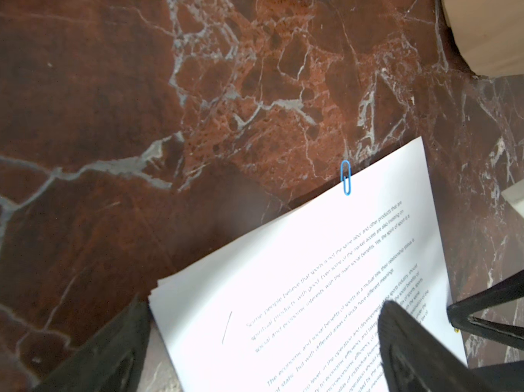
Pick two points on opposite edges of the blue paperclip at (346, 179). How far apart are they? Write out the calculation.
Actual size ≈ 2.1 cm
Opposite edges: (346, 160), (346, 195)
Size in the image = 195 - 160 = 35 px
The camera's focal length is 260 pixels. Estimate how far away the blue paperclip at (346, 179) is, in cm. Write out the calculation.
Depth = focal length · actual size / size in the image = 260 · 2.1 / 35 = 15.6 cm
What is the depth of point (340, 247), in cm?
15.6
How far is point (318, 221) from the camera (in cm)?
14.7
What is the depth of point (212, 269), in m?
0.114
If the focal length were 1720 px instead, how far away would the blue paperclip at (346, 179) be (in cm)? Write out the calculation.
Depth = focal length · actual size / size in the image = 1720 · 2.1 / 35 = 103.2 cm
